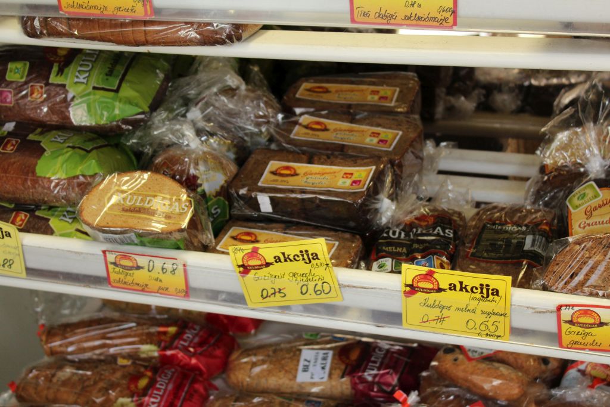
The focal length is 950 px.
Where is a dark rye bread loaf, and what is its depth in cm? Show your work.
Location: (136, 31)
Endpoints: (21, 25), (255, 31)
Span in the image = √((255 - 21)² + (31 - 25)²) = 234 px
Real span ≈ 22.7 cm
Distance from the camera = focal length · real span / span in the image = 950 · 22.7 / 234 = 92.2 cm
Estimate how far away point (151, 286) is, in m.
0.972
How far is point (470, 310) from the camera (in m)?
0.874
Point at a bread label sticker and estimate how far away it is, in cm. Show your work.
Location: (262, 237)
Endpoints: (223, 237), (338, 242)
Span in the image = √((338 - 223)² + (242 - 237)²) = 115 px
Real span ≈ 12.4 cm
Distance from the camera = focal length · real span / span in the image = 950 · 12.4 / 115 = 102.4 cm
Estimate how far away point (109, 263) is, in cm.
96.9
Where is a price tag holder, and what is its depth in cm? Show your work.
Location: (286, 273)
Endpoints: (233, 266), (336, 277)
Span in the image = √((336 - 233)² + (277 - 266)²) = 104 px
Real span ≈ 9.9 cm
Distance from the camera = focal length · real span / span in the image = 950 · 9.9 / 104 = 90.4 cm
